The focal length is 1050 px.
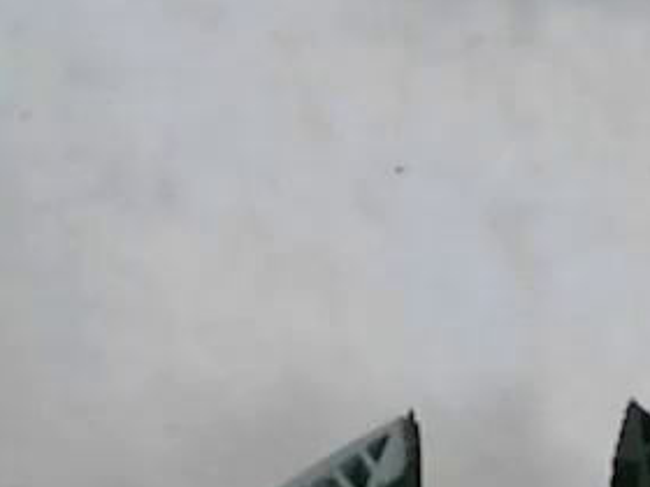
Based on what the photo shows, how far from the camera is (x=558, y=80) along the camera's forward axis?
0.507ft

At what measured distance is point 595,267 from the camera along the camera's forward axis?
147 mm

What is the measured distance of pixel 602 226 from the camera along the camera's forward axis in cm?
14.8

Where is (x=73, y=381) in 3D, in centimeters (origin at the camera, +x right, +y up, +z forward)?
(-3.8, -2.1, 16.8)

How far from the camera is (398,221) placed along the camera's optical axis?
158 mm

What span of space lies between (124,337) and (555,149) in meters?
0.072

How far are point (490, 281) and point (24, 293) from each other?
0.243 feet

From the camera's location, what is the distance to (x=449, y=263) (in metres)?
0.154

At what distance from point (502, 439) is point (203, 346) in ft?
0.157

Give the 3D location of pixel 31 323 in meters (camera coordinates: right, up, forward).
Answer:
(-0.045, -0.013, 0.172)

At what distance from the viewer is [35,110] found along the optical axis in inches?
7.10

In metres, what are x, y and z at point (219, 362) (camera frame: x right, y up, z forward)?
(-0.016, -0.018, 0.162)

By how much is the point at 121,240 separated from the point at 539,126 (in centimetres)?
6.8

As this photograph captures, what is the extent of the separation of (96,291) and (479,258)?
0.060m

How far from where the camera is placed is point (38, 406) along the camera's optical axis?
16.9 cm

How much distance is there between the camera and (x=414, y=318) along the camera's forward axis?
0.154 meters

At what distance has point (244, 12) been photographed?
0.567ft

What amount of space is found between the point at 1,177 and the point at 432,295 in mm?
74
